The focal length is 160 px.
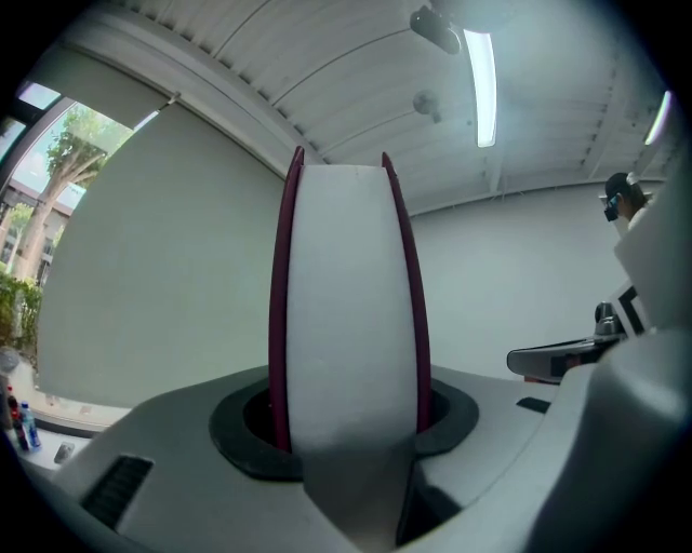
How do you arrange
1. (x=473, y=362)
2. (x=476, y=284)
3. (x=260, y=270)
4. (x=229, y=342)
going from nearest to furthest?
1. (x=229, y=342)
2. (x=260, y=270)
3. (x=473, y=362)
4. (x=476, y=284)

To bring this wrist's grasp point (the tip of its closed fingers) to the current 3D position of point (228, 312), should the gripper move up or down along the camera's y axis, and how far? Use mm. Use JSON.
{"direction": "down", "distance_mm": 171}

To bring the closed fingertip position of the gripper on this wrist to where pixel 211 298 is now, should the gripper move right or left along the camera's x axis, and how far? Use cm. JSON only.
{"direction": "left", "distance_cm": 81.5}

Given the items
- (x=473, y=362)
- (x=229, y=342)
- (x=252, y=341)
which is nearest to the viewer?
(x=229, y=342)

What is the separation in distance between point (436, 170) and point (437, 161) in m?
0.13

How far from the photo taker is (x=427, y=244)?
6.995 ft

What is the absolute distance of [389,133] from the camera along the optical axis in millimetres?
1319

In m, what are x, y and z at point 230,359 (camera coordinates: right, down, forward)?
(-0.717, 0.510, 0.826)

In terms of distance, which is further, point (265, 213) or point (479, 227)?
point (479, 227)

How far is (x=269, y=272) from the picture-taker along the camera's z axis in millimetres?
1228

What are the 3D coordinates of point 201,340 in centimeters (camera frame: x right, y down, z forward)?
(-81.5, 35.9, 70.6)

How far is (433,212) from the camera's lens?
87.12 inches

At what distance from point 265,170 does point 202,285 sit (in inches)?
46.99

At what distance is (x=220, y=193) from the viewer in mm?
913

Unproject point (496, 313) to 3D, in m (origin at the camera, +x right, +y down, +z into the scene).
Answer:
(1.736, 0.422, 1.463)

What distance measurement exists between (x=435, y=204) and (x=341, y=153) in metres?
1.46

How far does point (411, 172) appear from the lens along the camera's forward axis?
5.814ft

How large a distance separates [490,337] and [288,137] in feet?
9.70

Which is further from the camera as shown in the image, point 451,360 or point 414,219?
point 414,219

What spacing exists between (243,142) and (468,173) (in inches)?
101.29

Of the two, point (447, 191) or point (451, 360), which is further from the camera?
point (447, 191)

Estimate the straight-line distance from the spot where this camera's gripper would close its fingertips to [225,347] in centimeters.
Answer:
109.3

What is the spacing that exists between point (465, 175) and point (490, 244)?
971 millimetres

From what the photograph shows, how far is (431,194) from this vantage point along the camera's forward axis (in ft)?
6.87

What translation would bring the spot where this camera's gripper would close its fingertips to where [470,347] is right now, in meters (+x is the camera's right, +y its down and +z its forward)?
(1.421, 0.752, 1.409)

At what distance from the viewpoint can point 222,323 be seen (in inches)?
33.01

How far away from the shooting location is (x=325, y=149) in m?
1.52
